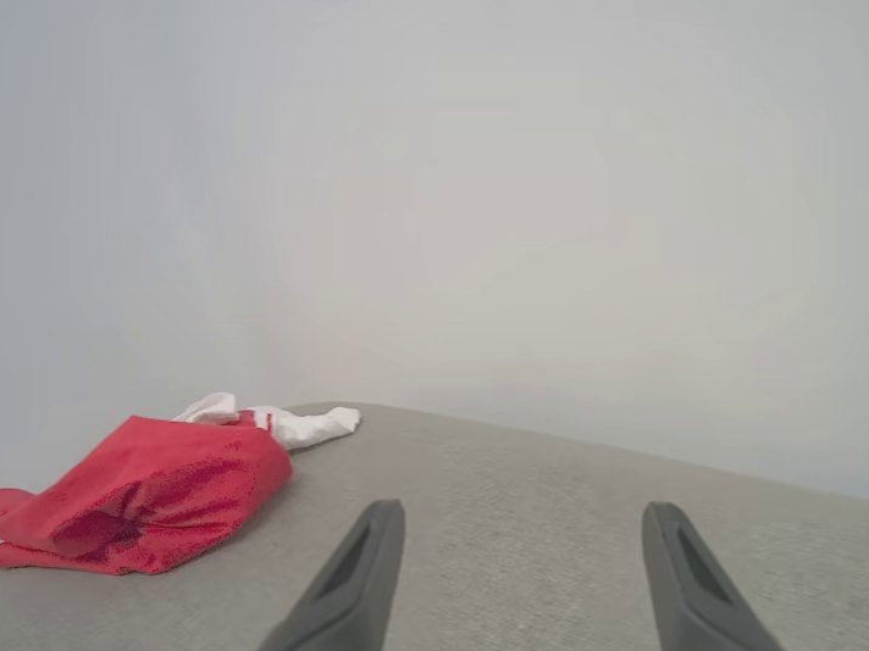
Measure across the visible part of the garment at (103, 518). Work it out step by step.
Real span ≈ 19.0 cm
Opposite edges: (14, 566), (266, 432)
Apparent span = √((266 - 14)² + (566 - 432)²) = 285 px
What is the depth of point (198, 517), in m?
0.355
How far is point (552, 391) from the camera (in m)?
0.600
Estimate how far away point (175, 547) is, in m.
0.350
